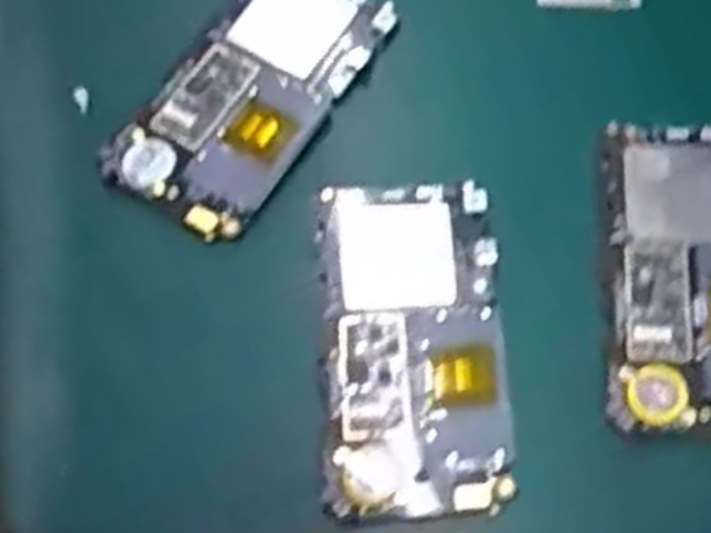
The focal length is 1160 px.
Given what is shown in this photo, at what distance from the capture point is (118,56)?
1.585 ft

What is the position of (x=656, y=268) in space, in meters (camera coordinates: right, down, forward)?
(0.111, 0.001, 0.421)

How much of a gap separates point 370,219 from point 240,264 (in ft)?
0.169

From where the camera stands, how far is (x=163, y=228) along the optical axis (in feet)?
1.463

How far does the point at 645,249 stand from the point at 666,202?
21 millimetres

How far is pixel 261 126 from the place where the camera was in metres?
0.461

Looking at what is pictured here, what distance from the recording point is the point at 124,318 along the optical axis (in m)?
0.425

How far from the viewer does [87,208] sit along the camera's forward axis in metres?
0.449

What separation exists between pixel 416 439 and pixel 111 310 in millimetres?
121

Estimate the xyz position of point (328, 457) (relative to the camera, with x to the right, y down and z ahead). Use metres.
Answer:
(-0.009, 0.065, 0.396)

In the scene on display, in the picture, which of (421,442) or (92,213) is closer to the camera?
(421,442)

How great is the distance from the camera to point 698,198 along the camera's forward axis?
433 mm

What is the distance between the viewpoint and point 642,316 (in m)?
0.414

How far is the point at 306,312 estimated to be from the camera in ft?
1.387

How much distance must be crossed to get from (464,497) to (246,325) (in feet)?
0.332

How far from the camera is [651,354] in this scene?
0.407 metres

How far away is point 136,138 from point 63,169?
0.030 meters

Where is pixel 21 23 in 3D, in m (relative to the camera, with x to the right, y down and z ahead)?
(-0.136, -0.099, 0.486)

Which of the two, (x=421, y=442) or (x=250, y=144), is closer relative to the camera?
(x=421, y=442)

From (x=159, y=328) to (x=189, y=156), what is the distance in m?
0.073

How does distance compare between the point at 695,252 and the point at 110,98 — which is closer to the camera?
the point at 695,252
